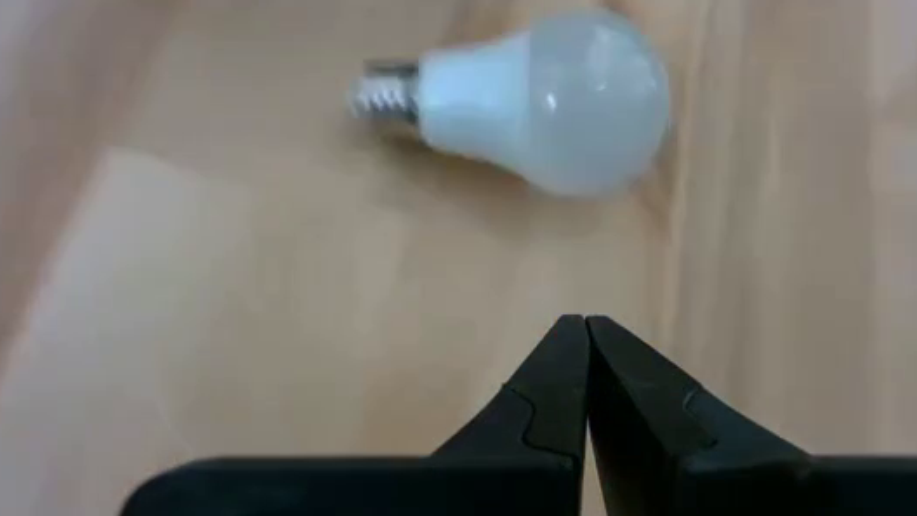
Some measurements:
Find the offset of the lightbulb at 534,96 from the fingertip point, expressed in the gripper frame. (Unit: centimetres) -> 1.1 cm to the left, 3.9 cm up, 7.6 cm forward
